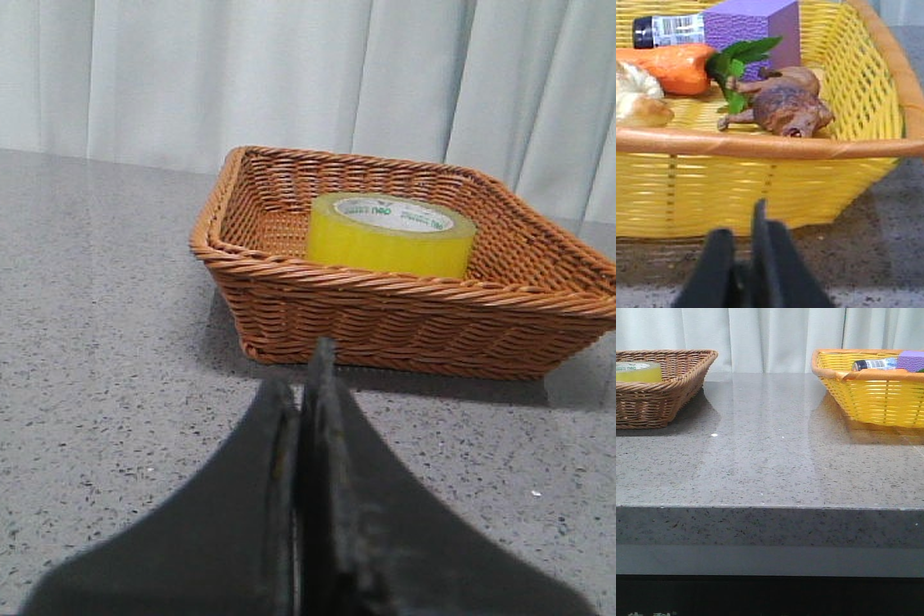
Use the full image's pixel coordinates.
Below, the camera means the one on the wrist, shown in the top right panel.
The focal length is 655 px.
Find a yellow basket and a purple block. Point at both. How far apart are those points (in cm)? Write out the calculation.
Yellow basket: pixel (621, 180), depth ≈ 26.9 cm
Purple block: pixel (754, 32), depth ≈ 50.9 cm
Offset in the image plane ≈ 10.4 cm
Depth offset = 50.9 - 26.9 = 24.0 cm
Straight-line distance = sqrt(offset in the image plane^2 + depth offset^2) = sqrt(10.4^2 + 24.0^2) = 26.2 cm
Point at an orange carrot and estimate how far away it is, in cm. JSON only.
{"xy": [669, 64], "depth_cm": 50.2}
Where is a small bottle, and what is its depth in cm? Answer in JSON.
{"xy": [667, 29], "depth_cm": 56.5}
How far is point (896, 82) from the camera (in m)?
0.330
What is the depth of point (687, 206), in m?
0.279
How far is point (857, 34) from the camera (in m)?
0.487
